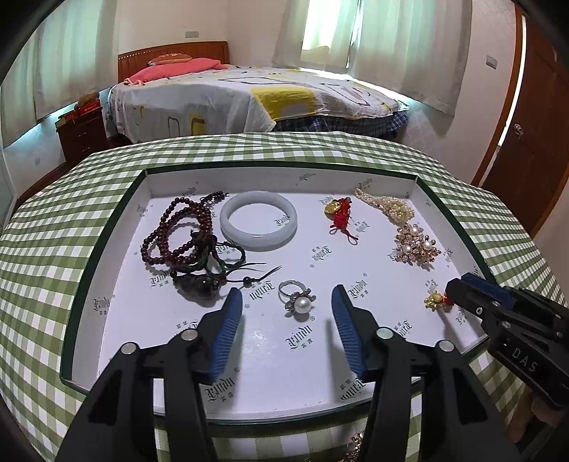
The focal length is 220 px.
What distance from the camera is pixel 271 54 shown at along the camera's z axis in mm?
1630

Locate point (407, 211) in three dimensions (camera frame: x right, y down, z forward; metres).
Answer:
(0.127, -0.028, 0.206)

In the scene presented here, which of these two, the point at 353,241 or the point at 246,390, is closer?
the point at 246,390

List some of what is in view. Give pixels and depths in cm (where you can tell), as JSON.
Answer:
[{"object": "pearl ring", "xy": [298, 300]}, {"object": "pearl necklace", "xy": [388, 206]}, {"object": "white box lid tray", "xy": [266, 367], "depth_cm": 11.2}, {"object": "white jade bangle", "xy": [259, 224]}, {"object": "bed", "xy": [249, 96], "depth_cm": 40.2}, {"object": "red knot charm", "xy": [342, 213], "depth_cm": 20.3}]

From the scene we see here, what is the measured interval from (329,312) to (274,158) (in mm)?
224

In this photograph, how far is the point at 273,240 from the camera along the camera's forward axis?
0.174m

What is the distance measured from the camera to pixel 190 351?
0.067m

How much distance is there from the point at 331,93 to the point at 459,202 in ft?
2.129

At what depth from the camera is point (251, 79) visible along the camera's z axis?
0.595 metres

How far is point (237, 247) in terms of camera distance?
0.551ft

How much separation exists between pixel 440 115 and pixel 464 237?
5.271ft

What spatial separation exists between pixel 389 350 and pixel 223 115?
569 millimetres

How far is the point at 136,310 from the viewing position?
121 mm

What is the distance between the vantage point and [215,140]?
33.5 cm

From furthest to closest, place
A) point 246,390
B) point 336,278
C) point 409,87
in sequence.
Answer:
point 409,87 > point 336,278 > point 246,390

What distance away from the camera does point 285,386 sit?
0.105m

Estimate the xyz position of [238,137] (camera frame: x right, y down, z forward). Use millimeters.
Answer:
(-89, -181, 358)

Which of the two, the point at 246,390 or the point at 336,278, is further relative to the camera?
the point at 336,278
